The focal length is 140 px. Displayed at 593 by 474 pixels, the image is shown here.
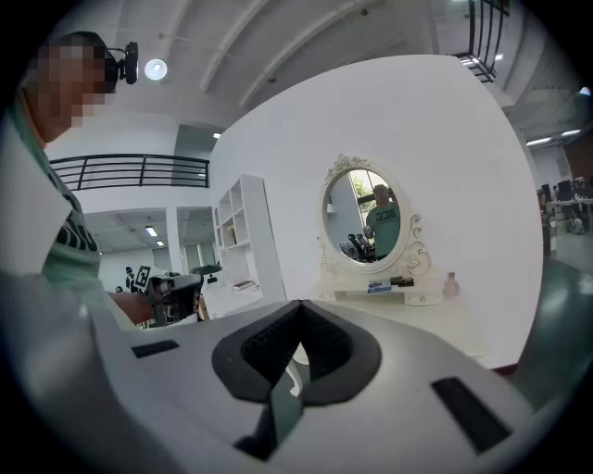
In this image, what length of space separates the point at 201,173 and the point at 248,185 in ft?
8.619

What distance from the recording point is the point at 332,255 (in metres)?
0.898

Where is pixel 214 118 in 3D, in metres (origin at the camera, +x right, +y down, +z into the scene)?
(-2.509, -3.418, 3.115)

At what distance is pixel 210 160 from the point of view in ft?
9.068

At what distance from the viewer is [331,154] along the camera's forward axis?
86.3cm

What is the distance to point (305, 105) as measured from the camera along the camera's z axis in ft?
3.127

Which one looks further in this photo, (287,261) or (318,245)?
(287,261)

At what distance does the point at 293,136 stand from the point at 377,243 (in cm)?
107.8

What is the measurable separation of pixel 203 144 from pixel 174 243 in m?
3.022

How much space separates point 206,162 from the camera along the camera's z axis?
2939mm

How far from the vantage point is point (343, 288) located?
75.4 cm

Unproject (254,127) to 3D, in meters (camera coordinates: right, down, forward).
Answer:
(-0.553, -1.332, 1.474)

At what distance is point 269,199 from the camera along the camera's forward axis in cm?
135.4

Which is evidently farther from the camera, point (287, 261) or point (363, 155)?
point (287, 261)

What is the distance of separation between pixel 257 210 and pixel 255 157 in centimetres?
69.5

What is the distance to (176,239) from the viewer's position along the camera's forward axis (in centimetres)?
218.2

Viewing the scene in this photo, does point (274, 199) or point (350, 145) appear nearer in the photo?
point (350, 145)

